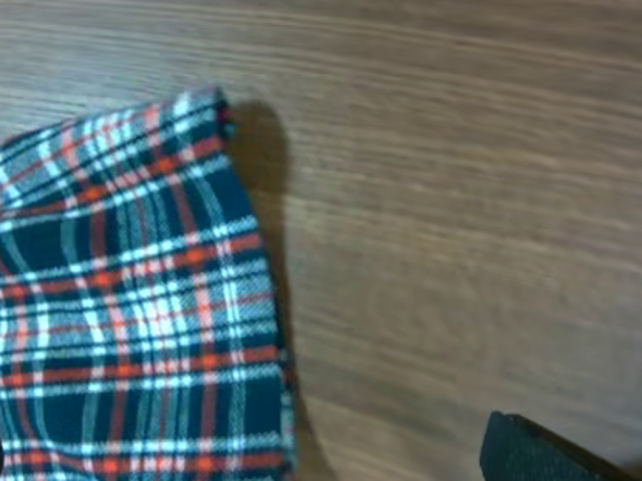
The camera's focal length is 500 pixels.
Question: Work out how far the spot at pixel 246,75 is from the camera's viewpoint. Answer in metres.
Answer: 0.19

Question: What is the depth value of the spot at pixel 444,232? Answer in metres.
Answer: 0.17

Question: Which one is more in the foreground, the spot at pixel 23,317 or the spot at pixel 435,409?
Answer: spot at pixel 435,409

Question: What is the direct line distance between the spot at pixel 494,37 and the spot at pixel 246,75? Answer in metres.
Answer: 0.08

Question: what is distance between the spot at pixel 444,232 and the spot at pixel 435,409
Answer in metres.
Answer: 0.06

